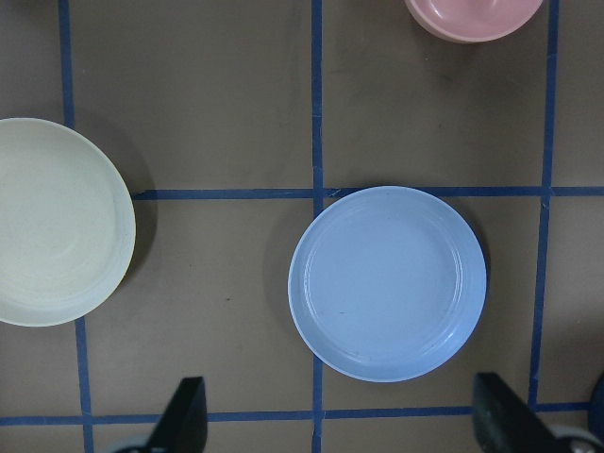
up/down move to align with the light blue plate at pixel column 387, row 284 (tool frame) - 0.031 m down.
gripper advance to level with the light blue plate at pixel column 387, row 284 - 0.299 m.
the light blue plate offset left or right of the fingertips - 0.075 m right.
